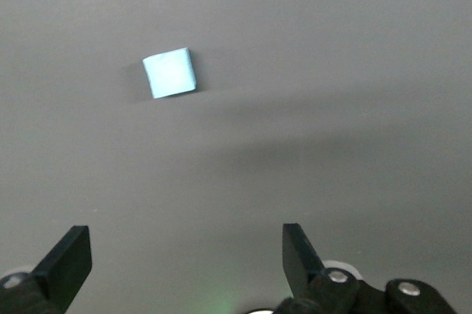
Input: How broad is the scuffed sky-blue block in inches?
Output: 2.5
